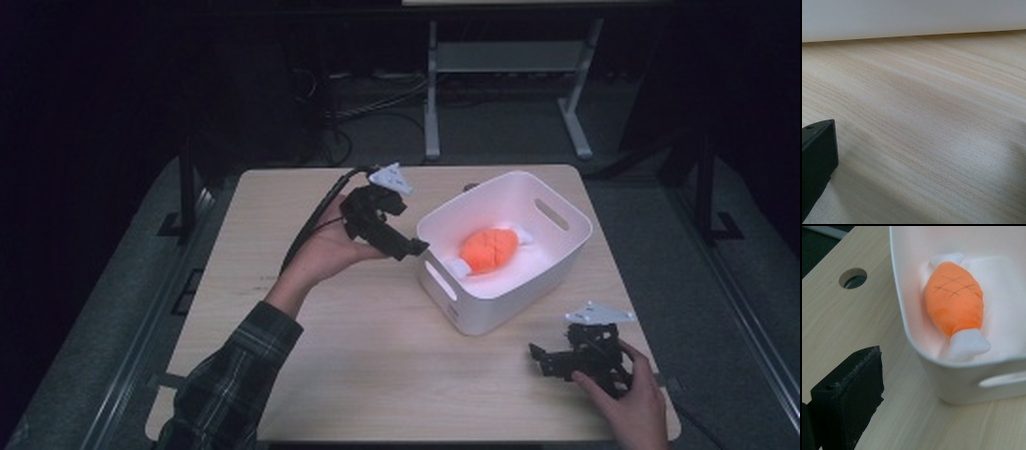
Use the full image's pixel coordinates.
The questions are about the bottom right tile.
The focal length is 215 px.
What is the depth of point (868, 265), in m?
0.379
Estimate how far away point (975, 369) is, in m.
0.147
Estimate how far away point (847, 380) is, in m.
0.069
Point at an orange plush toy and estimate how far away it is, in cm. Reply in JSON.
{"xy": [955, 304], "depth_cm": 26.2}
